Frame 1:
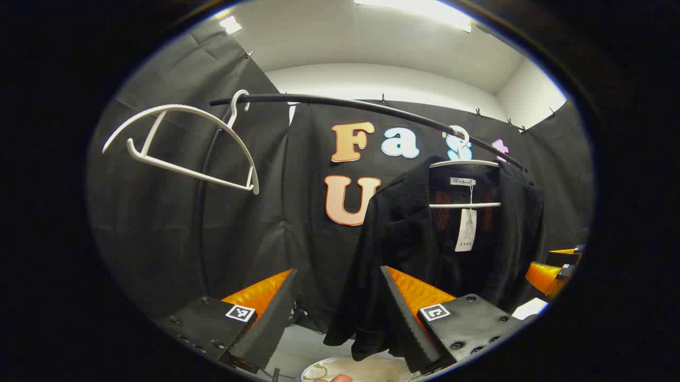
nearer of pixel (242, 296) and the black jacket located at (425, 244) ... pixel (242, 296)
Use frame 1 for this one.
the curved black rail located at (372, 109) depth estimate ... 279 mm
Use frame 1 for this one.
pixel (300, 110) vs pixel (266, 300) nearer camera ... pixel (266, 300)
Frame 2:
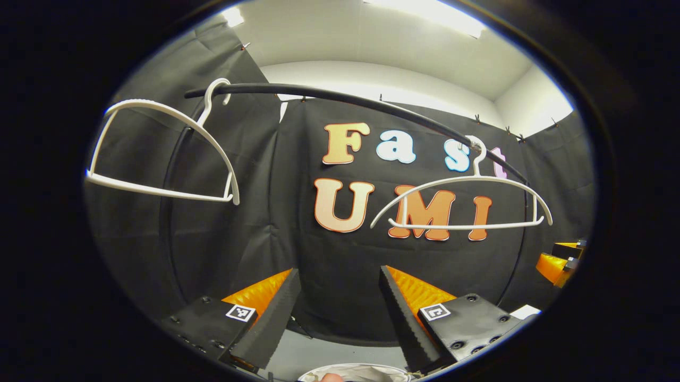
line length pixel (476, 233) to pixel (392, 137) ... 843 mm
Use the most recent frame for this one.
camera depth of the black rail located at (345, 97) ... 208 mm
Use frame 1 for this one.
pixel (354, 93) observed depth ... 1186 mm
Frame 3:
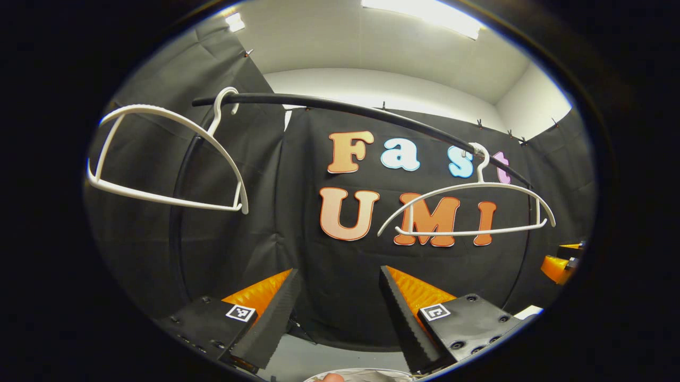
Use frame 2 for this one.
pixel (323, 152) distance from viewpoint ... 1033 mm
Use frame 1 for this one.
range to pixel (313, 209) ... 1097 mm
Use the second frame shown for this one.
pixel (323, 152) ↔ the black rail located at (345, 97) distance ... 844 mm
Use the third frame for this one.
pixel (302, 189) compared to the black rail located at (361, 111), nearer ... the black rail located at (361, 111)
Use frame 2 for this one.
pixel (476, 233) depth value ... 709 mm
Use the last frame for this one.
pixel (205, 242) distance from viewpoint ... 502 mm
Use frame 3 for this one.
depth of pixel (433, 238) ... 778 mm
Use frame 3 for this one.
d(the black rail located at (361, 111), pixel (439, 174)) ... 860 mm
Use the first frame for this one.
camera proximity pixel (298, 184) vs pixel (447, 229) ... pixel (447, 229)
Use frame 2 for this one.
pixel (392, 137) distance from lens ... 970 mm
